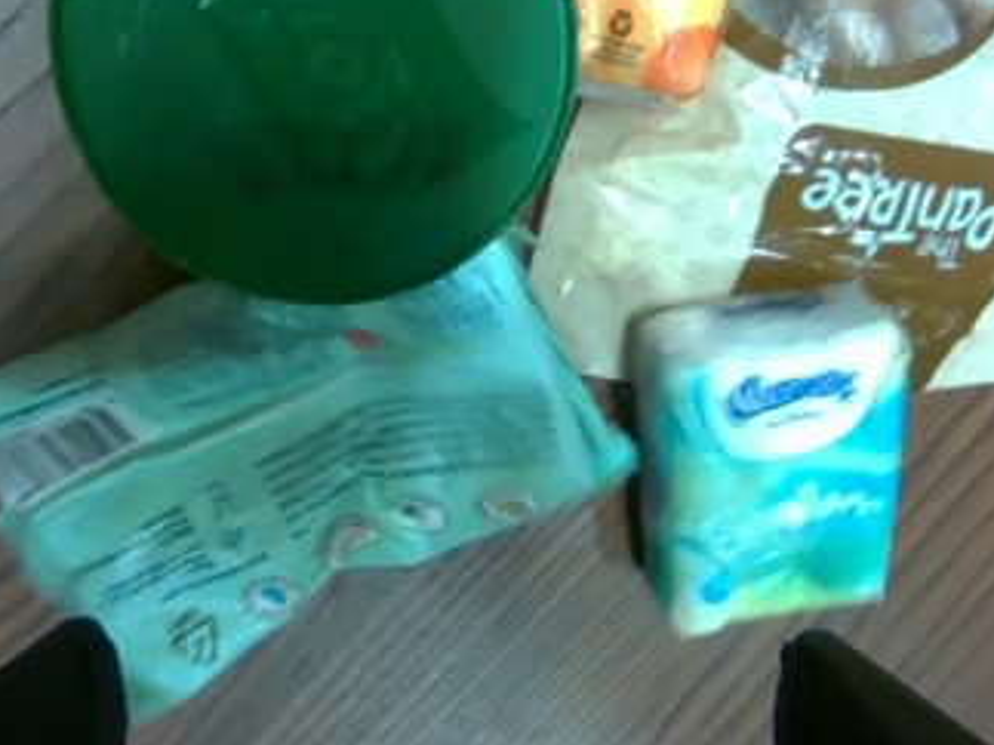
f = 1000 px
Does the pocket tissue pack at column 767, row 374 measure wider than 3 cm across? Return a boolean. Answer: true
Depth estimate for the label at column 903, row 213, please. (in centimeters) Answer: 21.6 cm
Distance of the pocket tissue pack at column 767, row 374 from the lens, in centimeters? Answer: 20.1 cm
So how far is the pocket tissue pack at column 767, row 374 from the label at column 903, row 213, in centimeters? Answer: 5.0 cm
